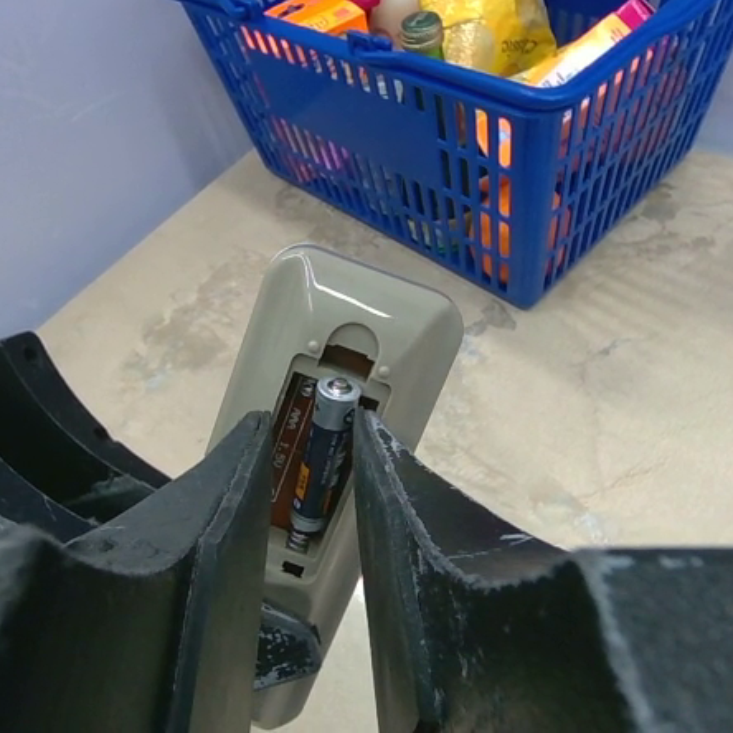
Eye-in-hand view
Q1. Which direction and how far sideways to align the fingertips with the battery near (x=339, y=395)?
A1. 6 mm to the right

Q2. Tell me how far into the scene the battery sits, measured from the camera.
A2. approx. 142 mm

